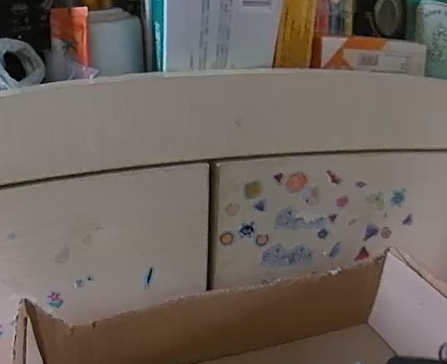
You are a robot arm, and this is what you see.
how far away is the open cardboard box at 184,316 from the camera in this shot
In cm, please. 32.2 cm
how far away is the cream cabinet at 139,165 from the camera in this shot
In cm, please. 29.8 cm
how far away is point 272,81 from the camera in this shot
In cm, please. 30.7 cm
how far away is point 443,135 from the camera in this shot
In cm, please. 37.2 cm
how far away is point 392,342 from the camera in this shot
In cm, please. 36.0 cm
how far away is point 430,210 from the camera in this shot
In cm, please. 39.9 cm
